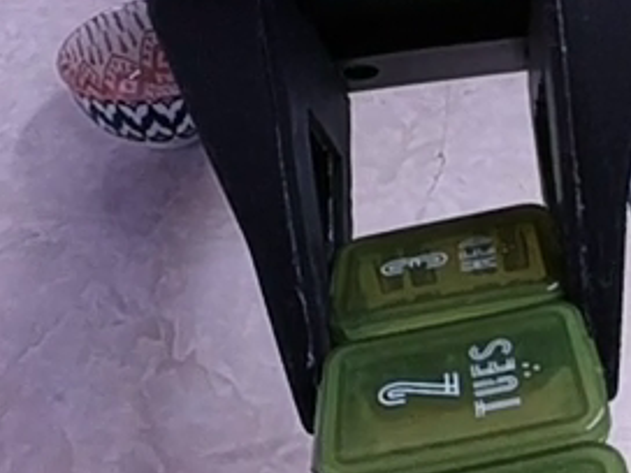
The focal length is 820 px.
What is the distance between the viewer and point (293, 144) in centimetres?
13.3

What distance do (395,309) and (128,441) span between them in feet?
0.724

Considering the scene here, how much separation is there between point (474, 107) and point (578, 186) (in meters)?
0.360

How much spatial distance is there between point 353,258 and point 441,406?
3.7cm

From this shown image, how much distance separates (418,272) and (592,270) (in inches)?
1.09

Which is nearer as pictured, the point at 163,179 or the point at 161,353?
the point at 161,353

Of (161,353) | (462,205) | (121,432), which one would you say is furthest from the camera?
(462,205)

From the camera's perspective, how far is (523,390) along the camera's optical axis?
10.3cm

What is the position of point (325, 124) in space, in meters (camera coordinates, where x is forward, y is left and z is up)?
(0.158, -0.002, 0.022)

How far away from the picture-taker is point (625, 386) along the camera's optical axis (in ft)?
1.032

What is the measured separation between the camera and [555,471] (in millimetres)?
92

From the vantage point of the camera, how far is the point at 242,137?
0.133 m

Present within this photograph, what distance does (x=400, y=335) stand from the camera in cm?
12.0

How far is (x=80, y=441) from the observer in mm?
316

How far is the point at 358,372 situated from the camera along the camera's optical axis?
0.116 metres

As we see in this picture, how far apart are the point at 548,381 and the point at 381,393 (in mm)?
23

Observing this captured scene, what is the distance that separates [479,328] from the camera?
4.53 inches

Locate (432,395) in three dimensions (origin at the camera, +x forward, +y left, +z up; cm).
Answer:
(10.8, -1.5, -2.1)

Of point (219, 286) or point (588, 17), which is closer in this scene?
point (588, 17)

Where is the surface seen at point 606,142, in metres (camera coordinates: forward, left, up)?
(0.117, -0.043, 0.014)

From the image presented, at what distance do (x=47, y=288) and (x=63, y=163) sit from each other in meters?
0.098

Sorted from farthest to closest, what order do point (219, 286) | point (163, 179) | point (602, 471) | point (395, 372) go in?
point (163, 179)
point (219, 286)
point (395, 372)
point (602, 471)

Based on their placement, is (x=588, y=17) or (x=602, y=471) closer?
(x=602, y=471)
